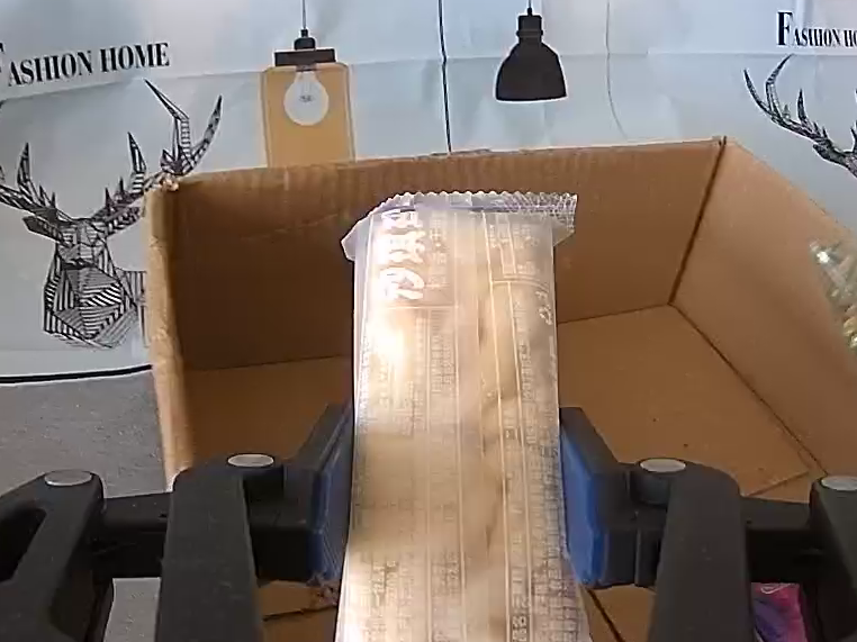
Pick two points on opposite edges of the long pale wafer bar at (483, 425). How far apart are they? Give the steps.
True span ~ 3.4 cm
Opposite edges: (353, 425), (559, 425)
Apparent span = 559 - 353 = 206 px
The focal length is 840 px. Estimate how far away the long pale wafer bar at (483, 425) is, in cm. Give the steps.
Distance = focal length * true span / apparent span = 840 * 3.4 / 206 = 13.9 cm
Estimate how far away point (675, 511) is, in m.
0.090
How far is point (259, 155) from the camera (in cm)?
54.5
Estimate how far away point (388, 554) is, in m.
0.129
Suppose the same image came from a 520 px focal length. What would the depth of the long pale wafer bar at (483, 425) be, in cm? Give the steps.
Distance = focal length * true span / apparent span = 520 * 3.4 / 206 = 8.6 cm
